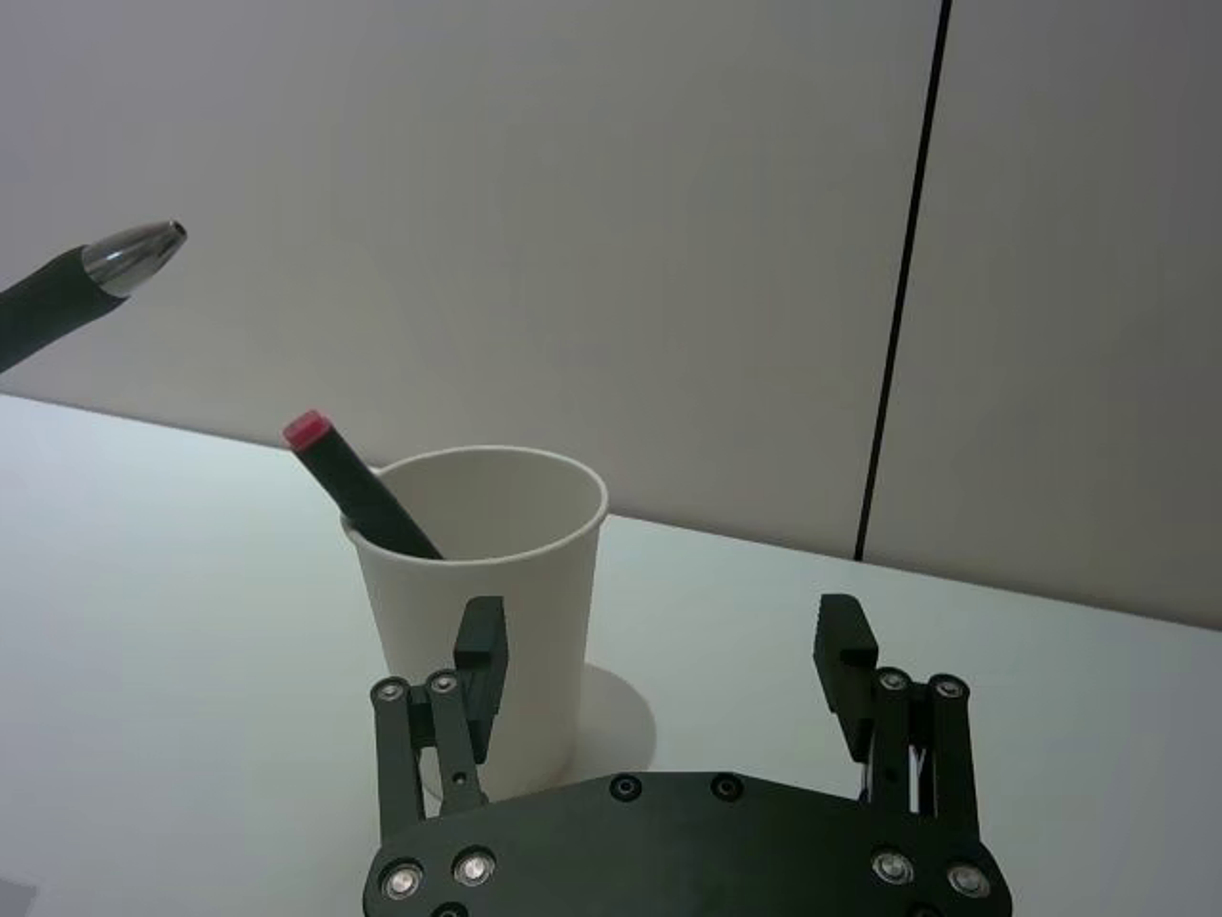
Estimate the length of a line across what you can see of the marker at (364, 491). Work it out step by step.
Physical span ≈ 1.4 cm
Endpoints: (343, 510), (379, 479)
Apparent span = √((379 - 343)² + (510 - 479)²) = 48 px
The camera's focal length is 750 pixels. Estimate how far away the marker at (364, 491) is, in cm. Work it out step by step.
Depth = focal length × physical span / apparent span = 750 × 1.4 / 48 = 21.9 cm
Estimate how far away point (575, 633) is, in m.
0.253
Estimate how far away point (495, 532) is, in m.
0.301
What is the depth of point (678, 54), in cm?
37.2
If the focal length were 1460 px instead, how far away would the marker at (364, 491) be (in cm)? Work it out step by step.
Depth = focal length × physical span / apparent span = 1460 × 1.4 / 48 = 42.6 cm
